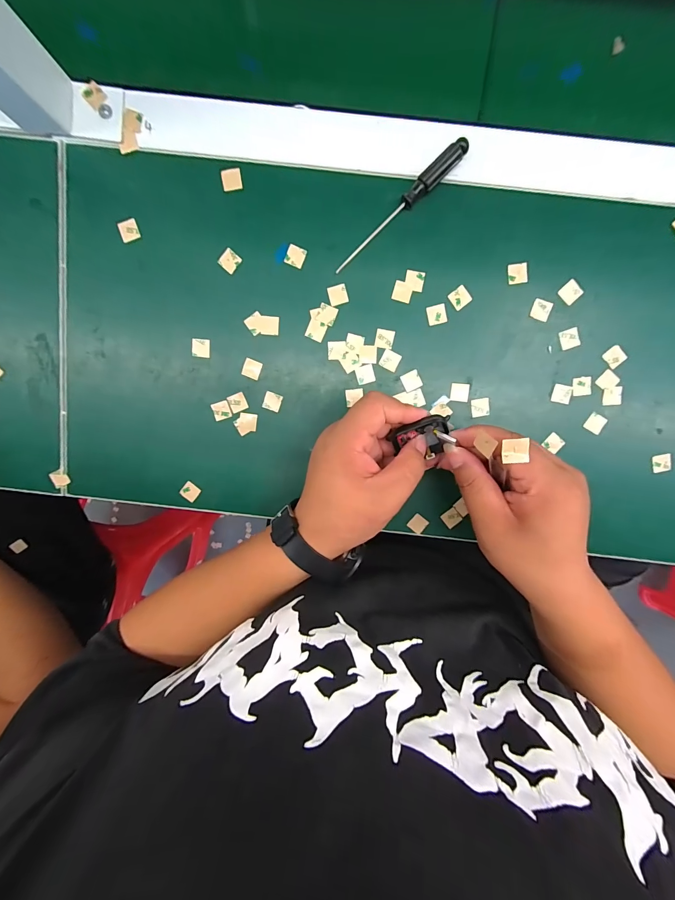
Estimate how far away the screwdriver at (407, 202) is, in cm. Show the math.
Opposite edges: (336, 272), (467, 141)
Actual span parallel to the image plane ≈ 14.8 cm
Span in the image = √((467 - 336)² + (272 - 141)²) = 185 px
Focal length ≈ 340 px
Distance from the camera = focal length · actual span / span in the image = 340 · 14.8 / 185 = 27.2 cm
